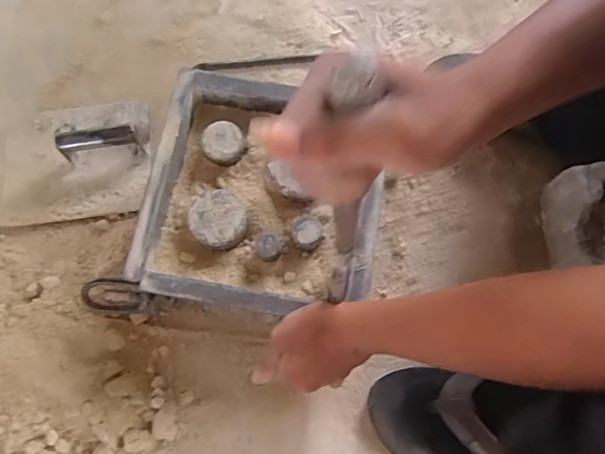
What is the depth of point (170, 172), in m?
0.482
